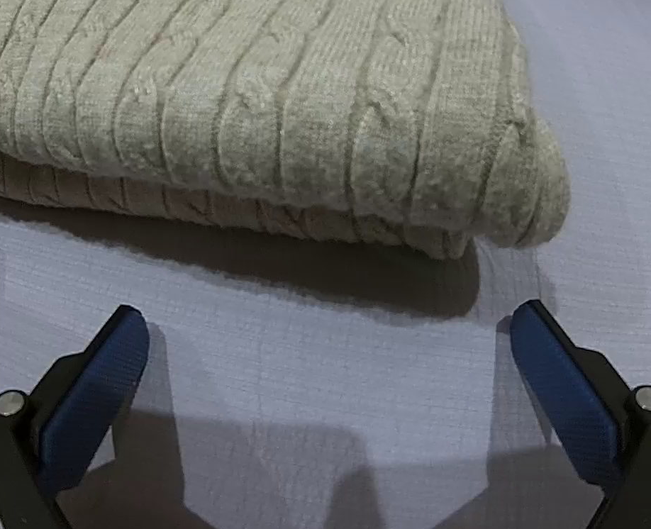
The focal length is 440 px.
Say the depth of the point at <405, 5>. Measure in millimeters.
94 millimeters

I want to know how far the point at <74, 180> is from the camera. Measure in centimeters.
11.7 centimeters

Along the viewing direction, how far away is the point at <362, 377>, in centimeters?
11.1 centimeters

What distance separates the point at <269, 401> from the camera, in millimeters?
109 millimeters

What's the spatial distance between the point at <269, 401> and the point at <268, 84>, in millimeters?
77 millimeters

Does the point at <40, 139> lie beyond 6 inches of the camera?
No

